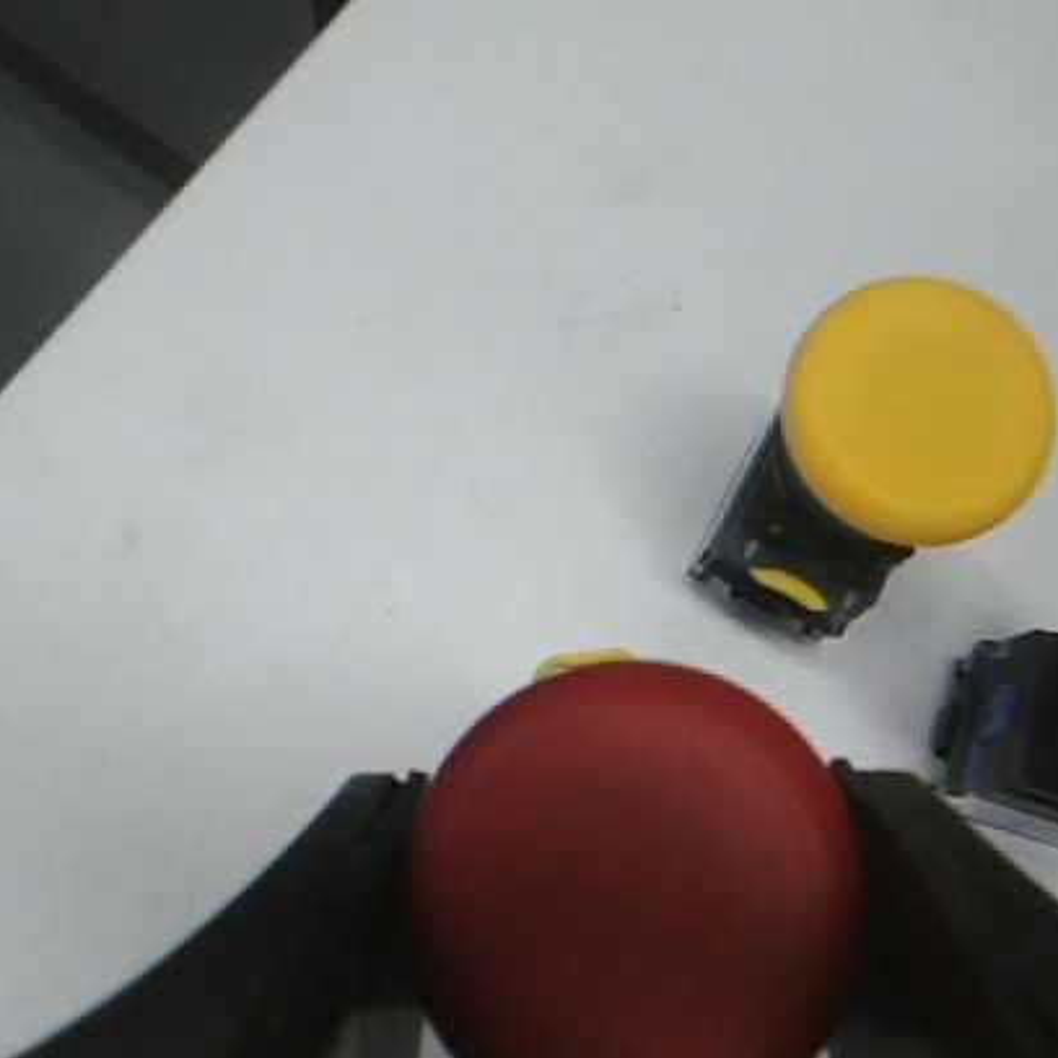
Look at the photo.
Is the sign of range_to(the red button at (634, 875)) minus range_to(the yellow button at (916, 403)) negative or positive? negative
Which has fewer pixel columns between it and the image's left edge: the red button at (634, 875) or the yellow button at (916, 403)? the red button
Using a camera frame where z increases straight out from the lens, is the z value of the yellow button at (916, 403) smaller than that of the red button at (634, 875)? no
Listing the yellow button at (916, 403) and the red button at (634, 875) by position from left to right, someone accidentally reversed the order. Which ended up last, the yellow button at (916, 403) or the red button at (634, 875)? the red button
